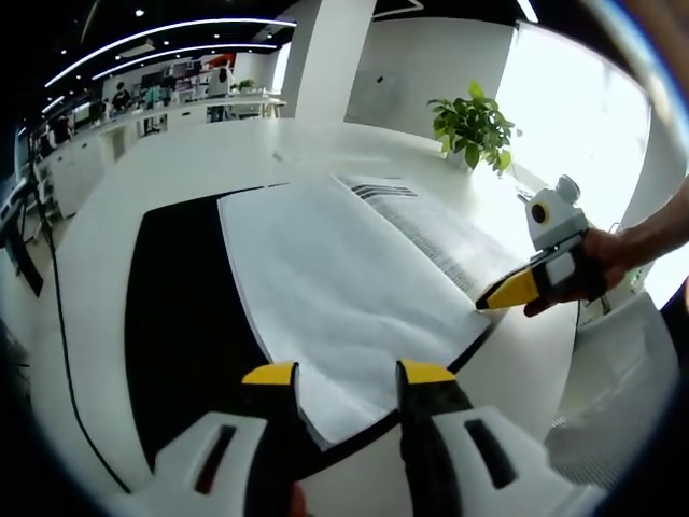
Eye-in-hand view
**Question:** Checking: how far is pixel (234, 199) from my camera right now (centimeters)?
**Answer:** approximately 26.3 cm

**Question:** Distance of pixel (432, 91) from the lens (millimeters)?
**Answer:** approximately 2079 mm

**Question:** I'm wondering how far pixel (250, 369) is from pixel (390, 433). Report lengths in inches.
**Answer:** approximately 3.8 in

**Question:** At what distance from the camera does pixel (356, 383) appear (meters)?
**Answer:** approximately 0.130 m

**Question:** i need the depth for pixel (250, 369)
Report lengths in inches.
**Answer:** approximately 4.8 in

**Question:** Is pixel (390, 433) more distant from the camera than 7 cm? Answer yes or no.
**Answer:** yes

